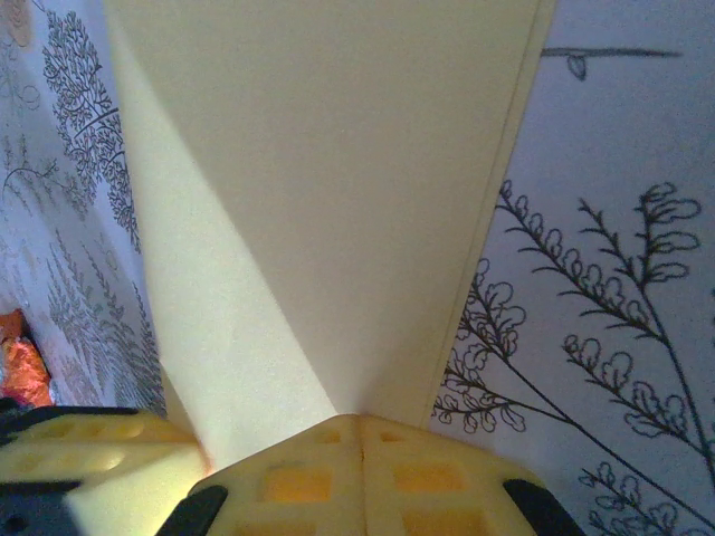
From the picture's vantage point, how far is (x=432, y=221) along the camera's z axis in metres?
0.065

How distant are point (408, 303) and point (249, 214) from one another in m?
0.041

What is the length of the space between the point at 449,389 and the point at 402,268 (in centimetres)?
2.2

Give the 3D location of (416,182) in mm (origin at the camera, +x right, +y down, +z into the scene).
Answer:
(8, -12, 64)

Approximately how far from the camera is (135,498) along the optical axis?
135mm

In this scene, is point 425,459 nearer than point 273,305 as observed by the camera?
Yes

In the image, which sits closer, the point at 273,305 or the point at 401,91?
the point at 401,91

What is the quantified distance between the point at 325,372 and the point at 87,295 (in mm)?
149

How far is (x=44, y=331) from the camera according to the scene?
27.8 cm

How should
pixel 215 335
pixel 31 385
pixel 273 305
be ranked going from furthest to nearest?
pixel 31 385
pixel 215 335
pixel 273 305

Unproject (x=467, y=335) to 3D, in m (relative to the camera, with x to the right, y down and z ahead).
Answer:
(0.017, 0.011, 0.068)

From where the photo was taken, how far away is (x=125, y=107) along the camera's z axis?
112 millimetres

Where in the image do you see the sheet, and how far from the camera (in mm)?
[335, 168], 73 mm

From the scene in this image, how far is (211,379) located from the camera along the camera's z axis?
0.132 metres

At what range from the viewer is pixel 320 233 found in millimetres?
81

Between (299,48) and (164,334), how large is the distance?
110 mm

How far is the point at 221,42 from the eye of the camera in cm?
8.1

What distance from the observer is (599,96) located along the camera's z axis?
0.152 feet
